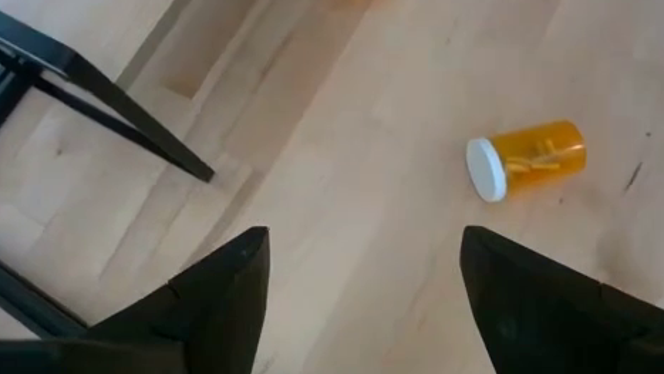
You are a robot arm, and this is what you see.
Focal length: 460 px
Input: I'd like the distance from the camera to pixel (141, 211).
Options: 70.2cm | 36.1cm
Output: 36.1cm
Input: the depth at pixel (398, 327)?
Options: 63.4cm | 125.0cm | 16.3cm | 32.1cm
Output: 32.1cm
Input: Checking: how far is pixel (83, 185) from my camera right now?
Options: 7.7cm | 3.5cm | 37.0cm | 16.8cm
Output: 37.0cm
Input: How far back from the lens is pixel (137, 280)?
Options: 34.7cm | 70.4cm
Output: 34.7cm
